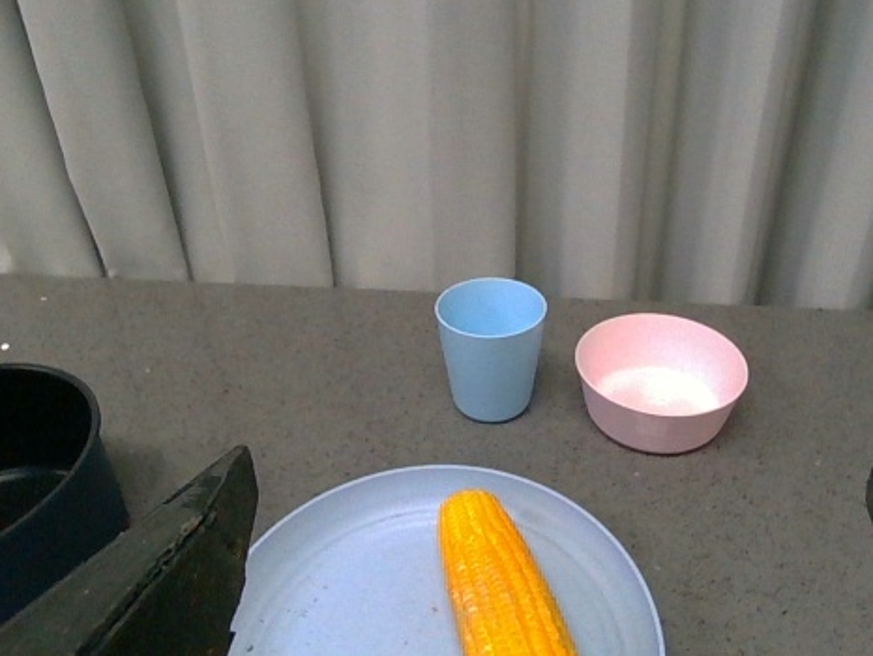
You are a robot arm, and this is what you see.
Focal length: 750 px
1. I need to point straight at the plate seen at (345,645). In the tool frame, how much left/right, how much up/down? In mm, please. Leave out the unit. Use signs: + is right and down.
[-81, 277]
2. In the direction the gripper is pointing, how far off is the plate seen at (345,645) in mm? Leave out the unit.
165
